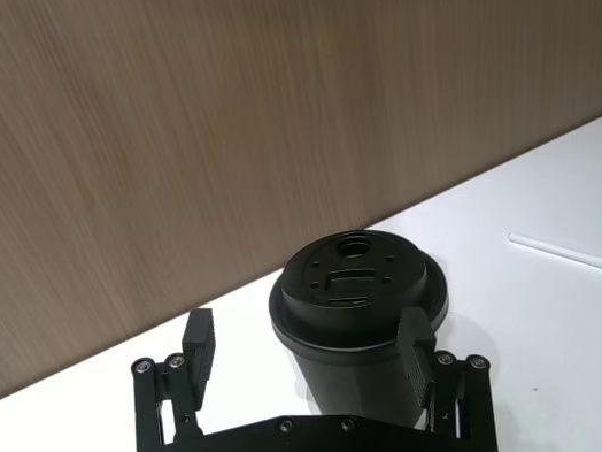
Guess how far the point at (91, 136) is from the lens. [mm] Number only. 312
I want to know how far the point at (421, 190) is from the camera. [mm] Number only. 481
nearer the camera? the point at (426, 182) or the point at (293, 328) point at (293, 328)
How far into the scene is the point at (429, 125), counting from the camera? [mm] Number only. 452
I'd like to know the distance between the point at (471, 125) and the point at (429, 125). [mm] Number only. 60
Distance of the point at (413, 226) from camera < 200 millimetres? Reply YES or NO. NO
